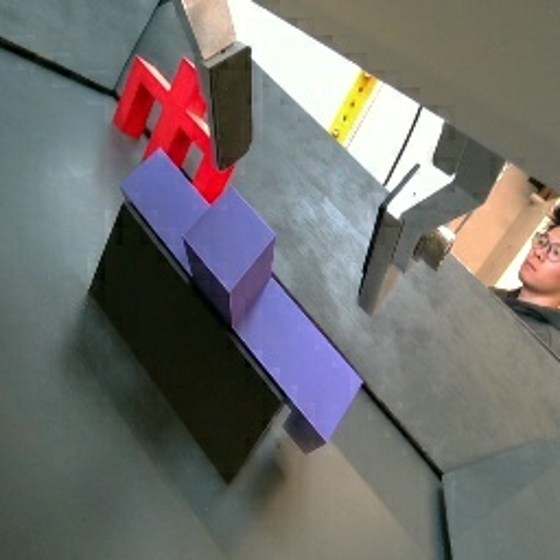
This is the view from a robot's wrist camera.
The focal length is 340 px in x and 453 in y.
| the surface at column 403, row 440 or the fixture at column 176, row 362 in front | the fixture at column 176, row 362 |
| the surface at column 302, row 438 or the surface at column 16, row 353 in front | the surface at column 16, row 353 |
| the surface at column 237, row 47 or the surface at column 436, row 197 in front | the surface at column 436, row 197 |
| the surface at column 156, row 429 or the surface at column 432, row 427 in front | the surface at column 156, row 429 |
